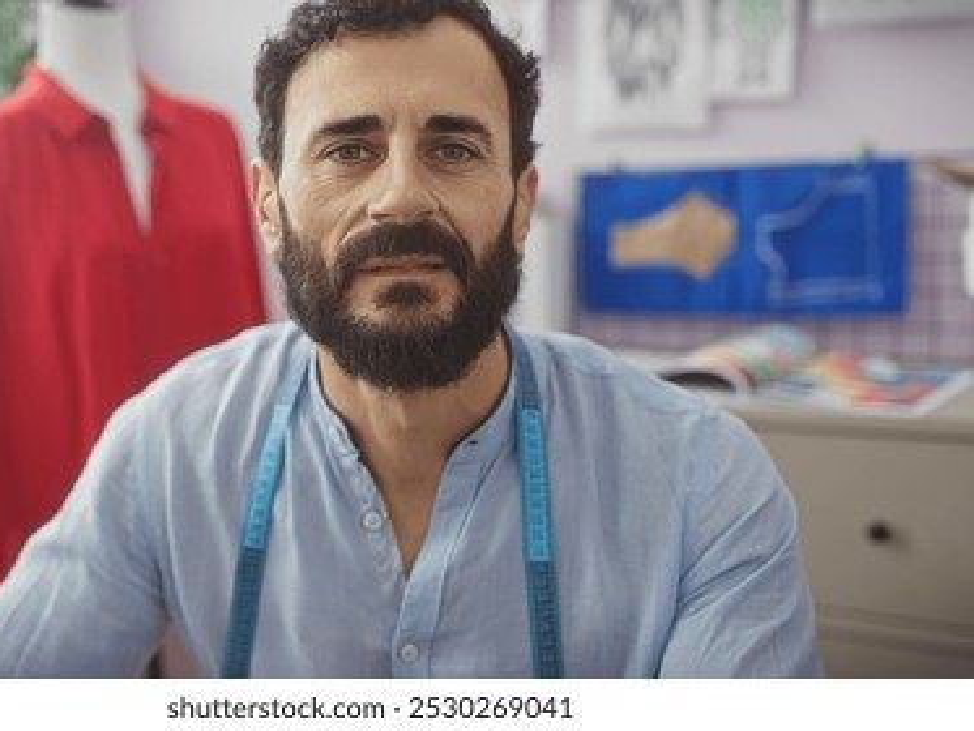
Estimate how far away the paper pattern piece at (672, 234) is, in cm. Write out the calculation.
Edge pixels: (608, 234), (736, 234)
Actual size ≈ 16.8 cm
Size in the image = 736 - 608 = 128 px
Focal length ≈ 1000 px
Depth = focal length * actual size / size in the image = 1000 * 16.8 / 128 = 131.2 cm
